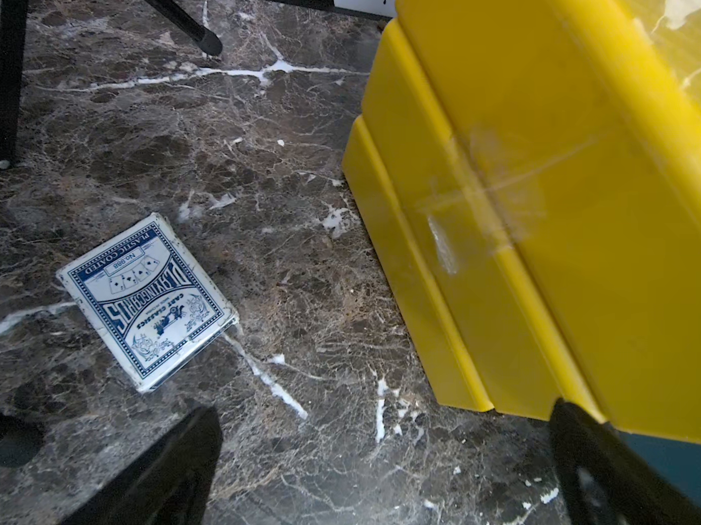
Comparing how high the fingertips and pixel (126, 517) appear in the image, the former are higher.
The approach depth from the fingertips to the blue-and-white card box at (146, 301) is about 4.4 in.
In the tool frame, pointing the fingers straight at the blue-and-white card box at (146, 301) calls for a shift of 5.9 in to the left and 2.0 in down.
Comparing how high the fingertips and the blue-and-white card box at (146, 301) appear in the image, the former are lower.
